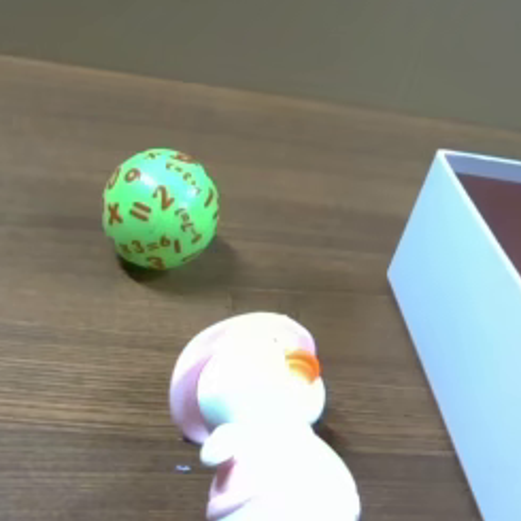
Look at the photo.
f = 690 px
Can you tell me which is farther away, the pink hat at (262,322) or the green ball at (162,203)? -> the green ball
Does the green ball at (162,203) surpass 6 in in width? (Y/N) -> N
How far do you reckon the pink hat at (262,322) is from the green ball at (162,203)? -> 8.7 cm
